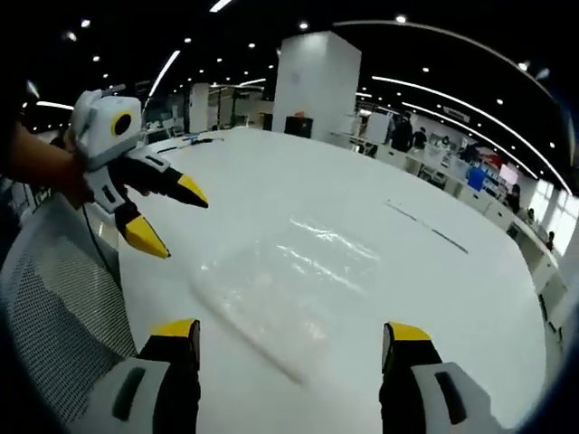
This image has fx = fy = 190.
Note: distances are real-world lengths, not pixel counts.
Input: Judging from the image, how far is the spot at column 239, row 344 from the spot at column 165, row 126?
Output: They're about 5.10 metres apart.
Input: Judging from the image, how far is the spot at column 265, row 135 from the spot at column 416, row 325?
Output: They're about 1.43 metres apart.
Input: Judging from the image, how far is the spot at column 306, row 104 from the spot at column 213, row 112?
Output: They're about 3.35 metres apart.
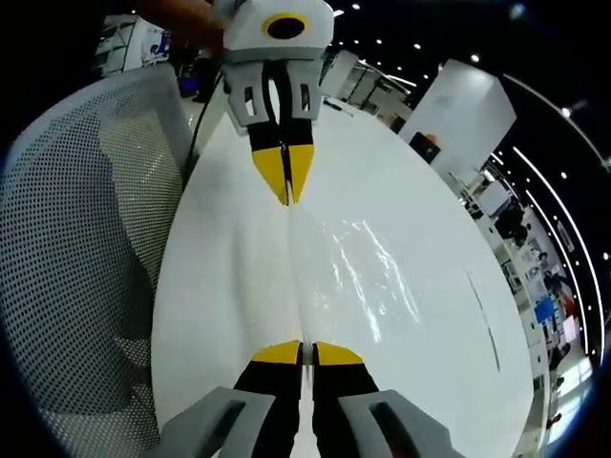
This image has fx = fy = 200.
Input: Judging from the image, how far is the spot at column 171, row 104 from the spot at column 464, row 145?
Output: They're about 2.62 metres apart.
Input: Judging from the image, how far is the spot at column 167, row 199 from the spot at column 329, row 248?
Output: They're about 0.21 metres apart.
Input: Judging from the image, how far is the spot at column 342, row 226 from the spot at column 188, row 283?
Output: They're about 0.21 metres apart.
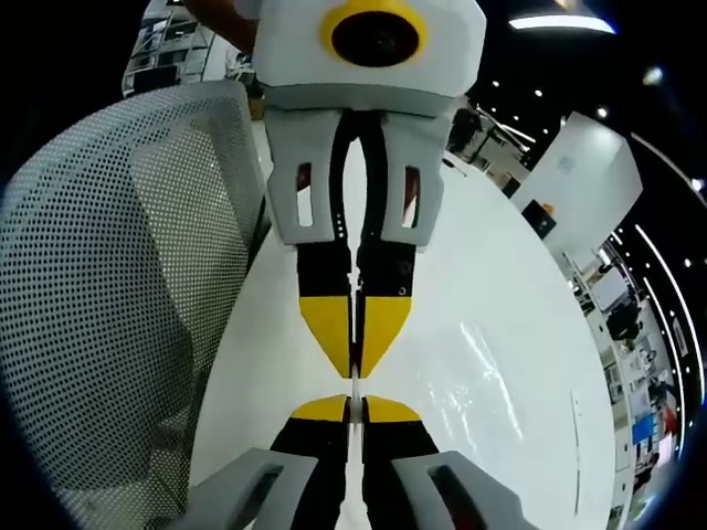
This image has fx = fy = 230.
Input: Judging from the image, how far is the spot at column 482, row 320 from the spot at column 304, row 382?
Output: They're about 0.25 metres apart.
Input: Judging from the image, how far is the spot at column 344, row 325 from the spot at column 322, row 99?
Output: They're about 0.10 metres apart.
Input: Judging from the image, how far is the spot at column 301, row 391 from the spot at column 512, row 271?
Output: They're about 0.51 metres apart.
